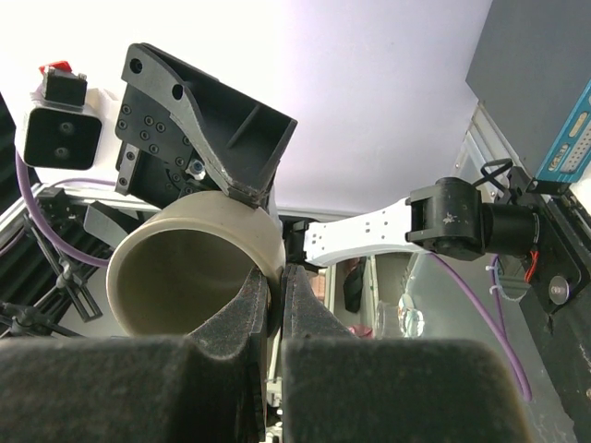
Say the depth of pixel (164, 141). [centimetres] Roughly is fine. 22 cm
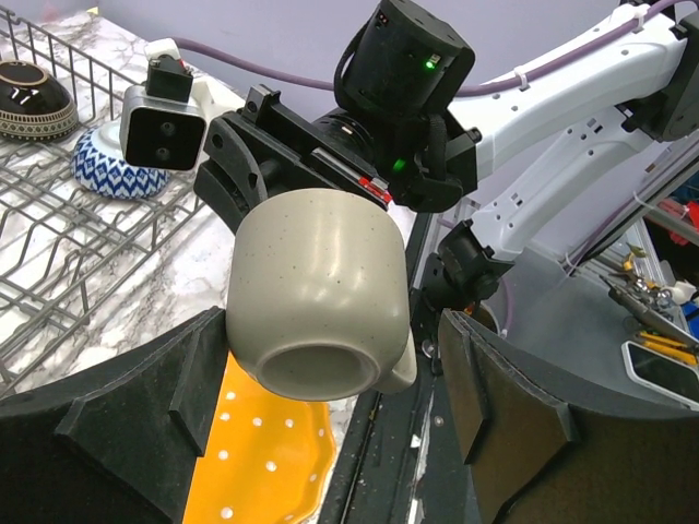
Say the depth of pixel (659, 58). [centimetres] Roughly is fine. 33 cm
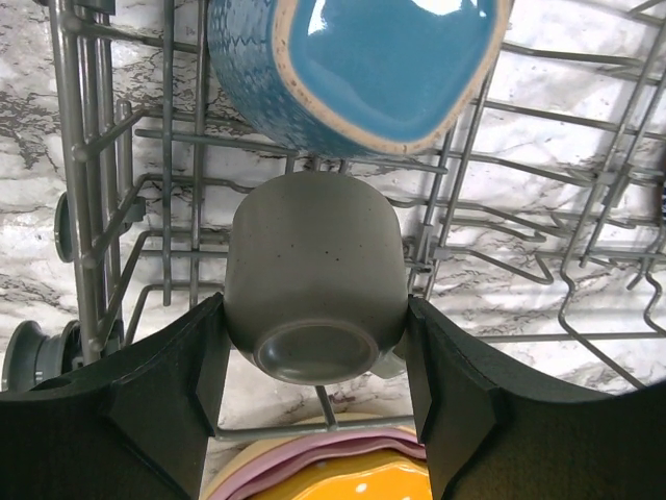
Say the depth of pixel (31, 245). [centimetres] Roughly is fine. 19 cm
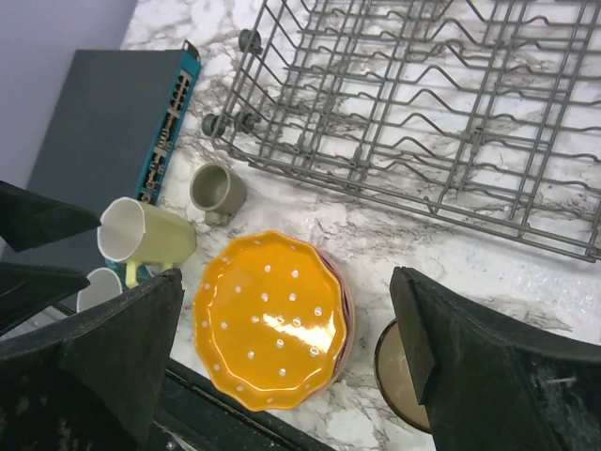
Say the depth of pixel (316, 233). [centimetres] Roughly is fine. 47 cm
